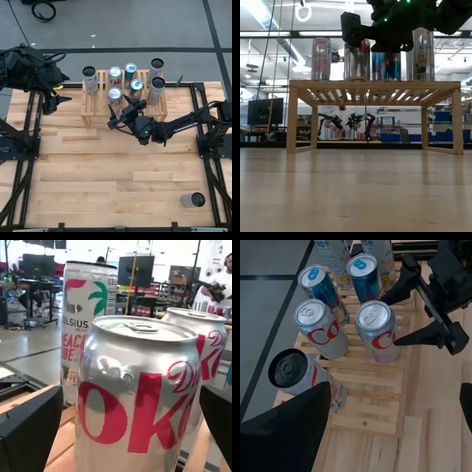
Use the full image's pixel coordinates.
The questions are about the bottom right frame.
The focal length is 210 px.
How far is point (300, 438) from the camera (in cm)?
7.3
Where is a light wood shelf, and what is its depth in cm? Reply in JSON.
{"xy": [367, 409], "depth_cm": 37.9}
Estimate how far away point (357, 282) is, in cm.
35.1
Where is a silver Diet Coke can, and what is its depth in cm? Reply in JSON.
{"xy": [378, 331], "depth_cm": 30.5}
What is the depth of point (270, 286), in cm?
217.9
